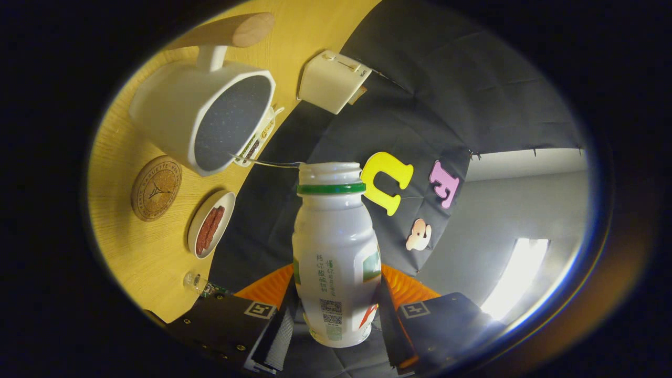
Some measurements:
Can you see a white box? Yes.
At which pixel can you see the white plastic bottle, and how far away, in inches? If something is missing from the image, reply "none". x=336, y=252, 3.4 inches
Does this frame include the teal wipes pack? No.
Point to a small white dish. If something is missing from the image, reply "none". x=211, y=231
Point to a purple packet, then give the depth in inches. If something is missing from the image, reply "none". none
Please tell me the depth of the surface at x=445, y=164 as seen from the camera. Estimated at 43.7 inches.
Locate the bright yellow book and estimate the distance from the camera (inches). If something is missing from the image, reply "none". none
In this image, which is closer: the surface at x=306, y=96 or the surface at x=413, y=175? It's the surface at x=306, y=96.
